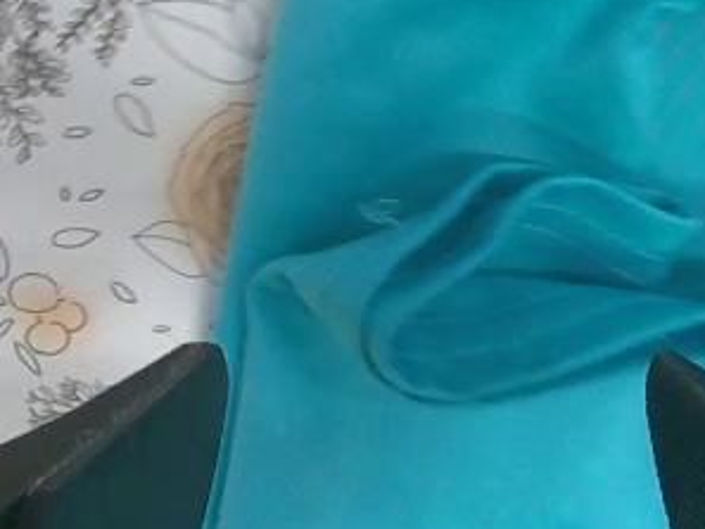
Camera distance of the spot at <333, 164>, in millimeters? 182 mm
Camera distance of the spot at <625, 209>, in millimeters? 190 mm
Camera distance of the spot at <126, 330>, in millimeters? 200 mm
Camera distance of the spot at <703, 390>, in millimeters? 118 mm
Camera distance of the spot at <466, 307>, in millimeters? 197 mm
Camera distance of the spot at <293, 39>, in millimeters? 172 mm
